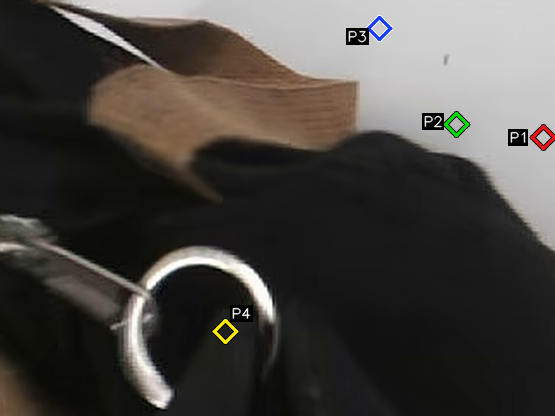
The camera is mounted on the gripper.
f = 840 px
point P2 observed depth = 12.4 in
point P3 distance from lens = 13.4 in
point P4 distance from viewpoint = 4.3 in
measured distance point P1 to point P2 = 1.3 in
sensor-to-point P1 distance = 11.9 in
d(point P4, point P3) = 10.0 in
